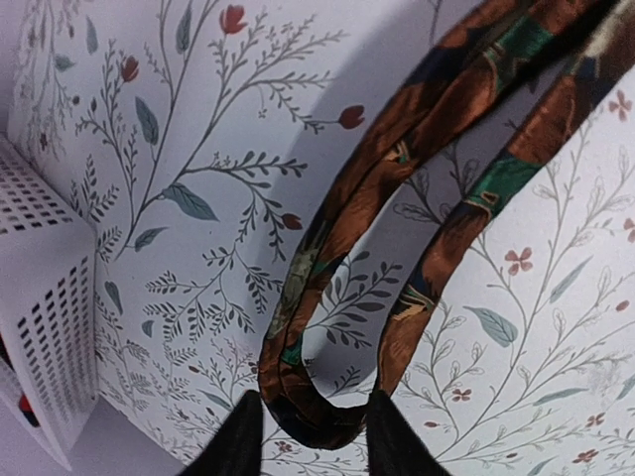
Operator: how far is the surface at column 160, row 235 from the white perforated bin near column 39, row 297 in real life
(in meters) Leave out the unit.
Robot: 0.09
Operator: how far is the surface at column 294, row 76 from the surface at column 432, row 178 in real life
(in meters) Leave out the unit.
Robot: 0.07
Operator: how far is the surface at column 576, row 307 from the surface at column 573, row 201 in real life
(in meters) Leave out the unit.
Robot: 0.05
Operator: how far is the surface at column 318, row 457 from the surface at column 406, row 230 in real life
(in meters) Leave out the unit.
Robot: 0.20
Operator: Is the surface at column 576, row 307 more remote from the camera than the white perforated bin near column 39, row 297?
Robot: no
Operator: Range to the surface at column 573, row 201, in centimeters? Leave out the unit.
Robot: 11
